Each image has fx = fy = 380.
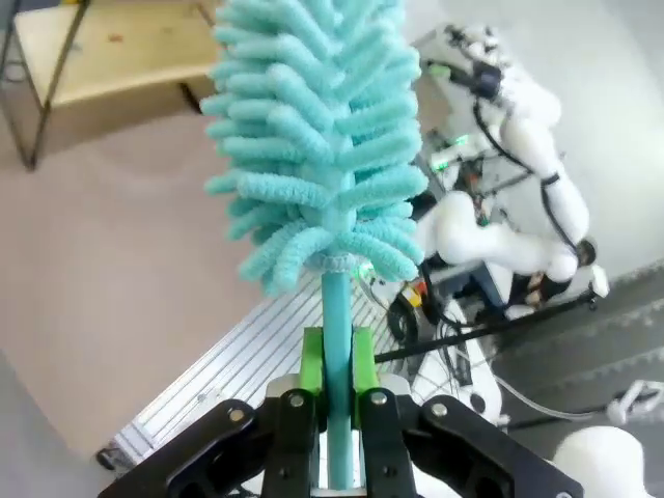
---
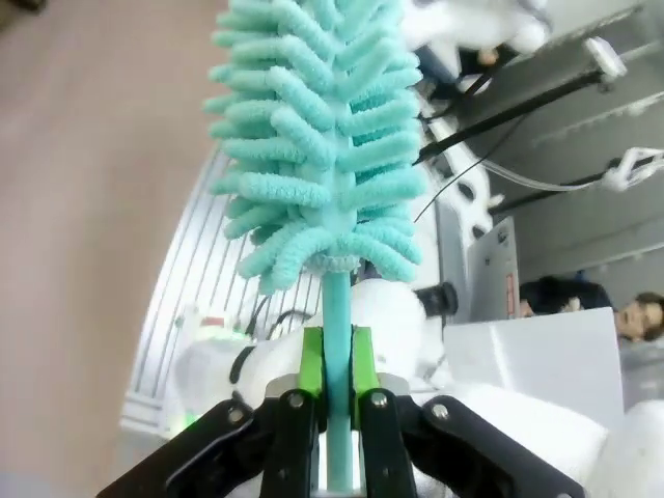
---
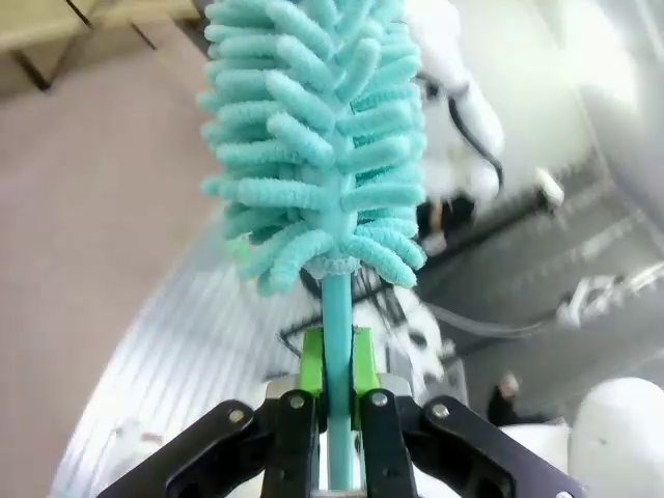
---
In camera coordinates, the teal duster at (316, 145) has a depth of 99 millimetres.
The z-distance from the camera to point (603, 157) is 3223 millimetres.
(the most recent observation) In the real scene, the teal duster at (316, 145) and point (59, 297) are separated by 471 millimetres, point to point.
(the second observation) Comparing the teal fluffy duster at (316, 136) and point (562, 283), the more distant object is point (562, 283).
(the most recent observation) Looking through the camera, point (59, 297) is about 400 millimetres away.
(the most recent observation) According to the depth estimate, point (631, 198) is 2758 millimetres from the camera.
